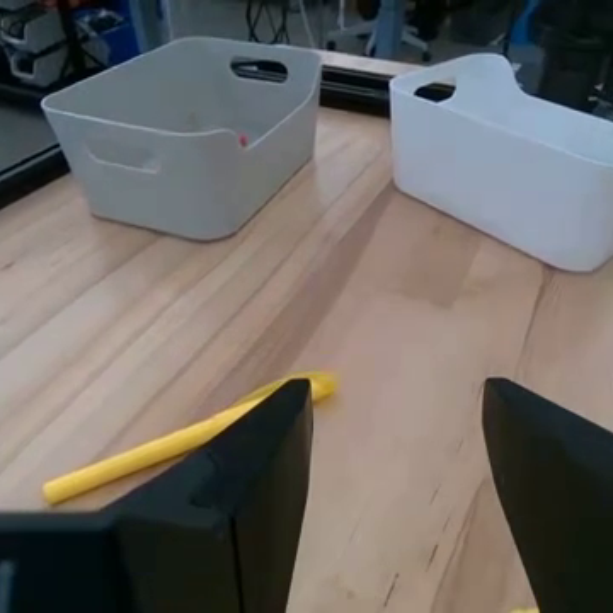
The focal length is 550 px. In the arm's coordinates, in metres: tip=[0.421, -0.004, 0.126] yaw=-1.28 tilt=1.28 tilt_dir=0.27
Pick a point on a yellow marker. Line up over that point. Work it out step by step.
Yellow marker: at (68, 486)
Where the gripper would land: below the image
Error right in the image ≈ -0.123 m
Error up in the image ≈ 0.066 m
Image right, in the arm's axes = (cos(yaw), sin(yaw)) = (cos(-1.28), sin(-1.28)) = (0.287, -0.958)
Image up, in the arm's axes = (-sin(yaw), cos(yaw)) = (0.958, 0.287)
Move = error right * image right + error up * image up = -0.123 * (0.287, -0.958) + 0.066 * (0.958, 0.287) = (0.028, 0.137) m
Target = tip + move = (0.421, -0.004) + (0.028, 0.137) = (0.449, 0.133) m
Distance to move = sqrt(0.028^2 + 0.137^2) = 0.140 m
Lined up to begin with (within 0.02 m)? 0.140 >= 0.02, so no
